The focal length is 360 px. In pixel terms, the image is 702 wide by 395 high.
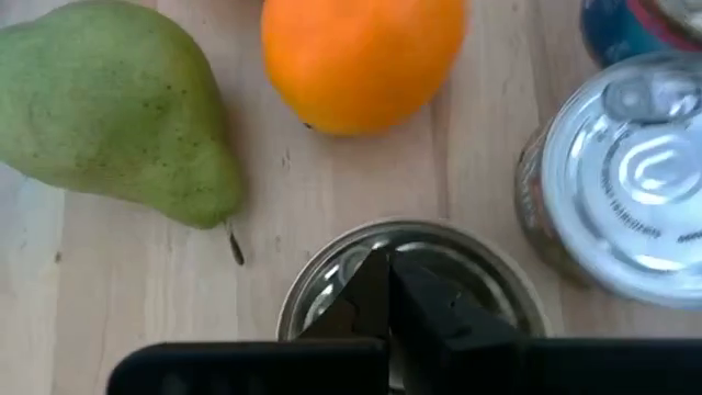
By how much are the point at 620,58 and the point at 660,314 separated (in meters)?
0.102

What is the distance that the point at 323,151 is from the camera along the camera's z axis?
0.164 m

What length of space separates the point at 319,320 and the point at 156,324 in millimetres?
133

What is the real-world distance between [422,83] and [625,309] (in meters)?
0.121

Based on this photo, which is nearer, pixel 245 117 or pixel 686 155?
pixel 686 155

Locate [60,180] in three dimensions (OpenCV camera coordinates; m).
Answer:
(-0.101, -0.007, 0.121)

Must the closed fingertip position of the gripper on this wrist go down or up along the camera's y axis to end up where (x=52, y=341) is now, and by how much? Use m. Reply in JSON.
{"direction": "down", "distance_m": 0.047}

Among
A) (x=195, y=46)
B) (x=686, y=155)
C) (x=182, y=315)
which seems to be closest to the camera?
(x=686, y=155)

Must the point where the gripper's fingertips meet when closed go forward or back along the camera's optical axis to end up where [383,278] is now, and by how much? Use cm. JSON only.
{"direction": "back", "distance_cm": 2.5}

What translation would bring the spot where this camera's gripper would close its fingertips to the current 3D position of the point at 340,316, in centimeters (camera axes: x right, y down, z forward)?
(-1.3, 0.2, -4.4)

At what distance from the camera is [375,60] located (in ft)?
0.356

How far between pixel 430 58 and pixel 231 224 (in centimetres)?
11.1

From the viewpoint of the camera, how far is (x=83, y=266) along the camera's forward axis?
170 mm

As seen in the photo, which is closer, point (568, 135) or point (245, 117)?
point (568, 135)

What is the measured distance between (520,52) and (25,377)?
27.3 cm

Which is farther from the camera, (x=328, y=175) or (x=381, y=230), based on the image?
(x=328, y=175)

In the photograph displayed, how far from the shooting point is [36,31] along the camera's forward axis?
110 millimetres

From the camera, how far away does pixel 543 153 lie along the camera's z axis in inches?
4.74

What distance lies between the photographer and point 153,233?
6.62 inches

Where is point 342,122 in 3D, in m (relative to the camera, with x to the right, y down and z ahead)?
(-0.004, -0.028, 0.124)

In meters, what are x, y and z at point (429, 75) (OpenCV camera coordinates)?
(0.025, -0.042, 0.119)

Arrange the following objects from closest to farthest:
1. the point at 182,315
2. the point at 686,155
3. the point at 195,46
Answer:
the point at 686,155
the point at 195,46
the point at 182,315

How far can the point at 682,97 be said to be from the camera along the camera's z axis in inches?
4.67

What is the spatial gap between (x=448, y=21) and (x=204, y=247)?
0.137 m

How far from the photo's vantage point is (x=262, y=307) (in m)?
0.157

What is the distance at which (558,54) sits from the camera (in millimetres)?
158

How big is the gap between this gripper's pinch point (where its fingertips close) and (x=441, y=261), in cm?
3.2
